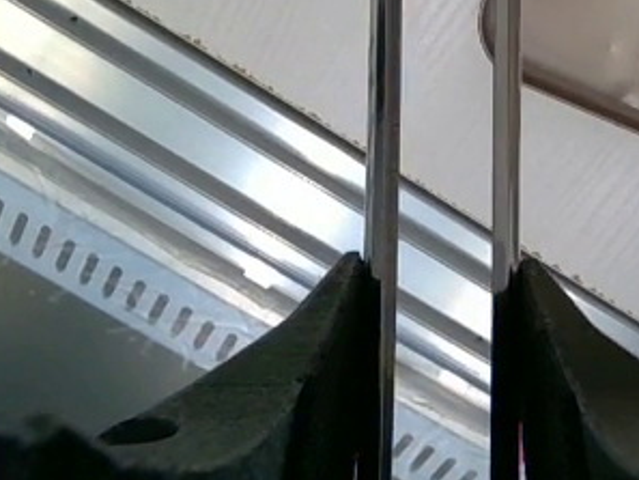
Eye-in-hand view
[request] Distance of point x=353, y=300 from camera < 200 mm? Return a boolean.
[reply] True
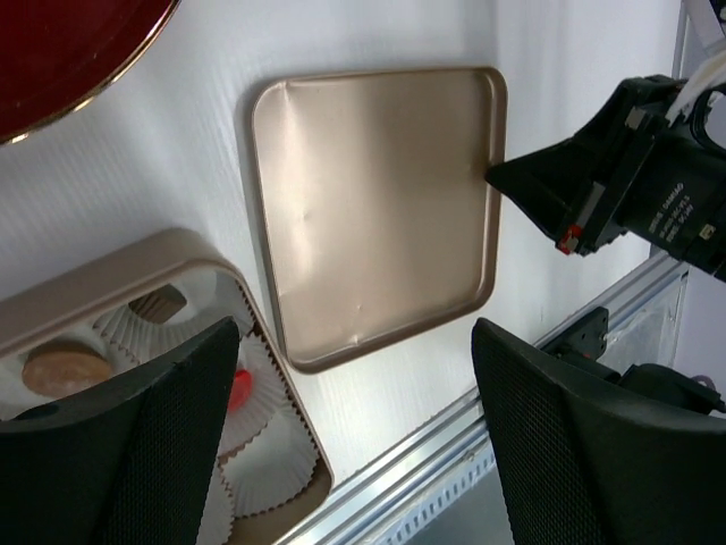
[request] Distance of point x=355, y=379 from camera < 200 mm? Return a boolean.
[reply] False
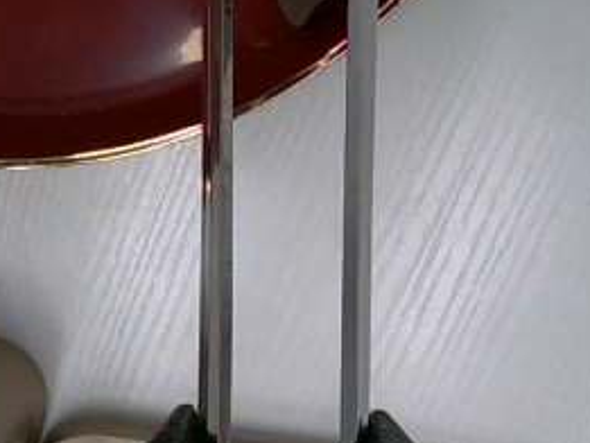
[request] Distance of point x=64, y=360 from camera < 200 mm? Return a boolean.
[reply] False
